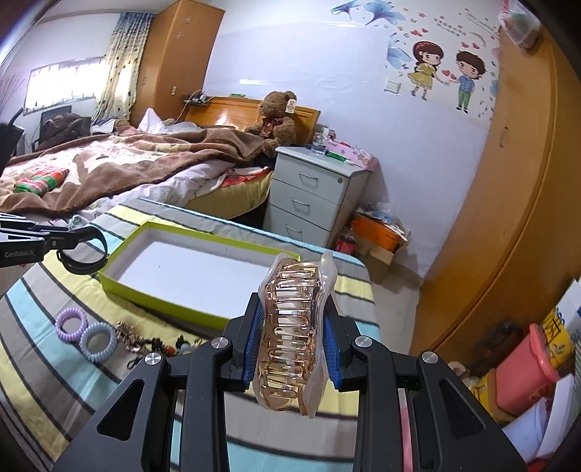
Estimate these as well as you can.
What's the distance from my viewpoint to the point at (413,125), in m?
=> ~1.044 metres
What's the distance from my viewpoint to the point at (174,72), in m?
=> ~1.479 metres
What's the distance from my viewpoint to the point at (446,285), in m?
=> ~0.775 metres
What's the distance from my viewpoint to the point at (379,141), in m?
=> ~1.194 metres
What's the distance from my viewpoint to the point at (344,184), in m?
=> ~0.948 metres
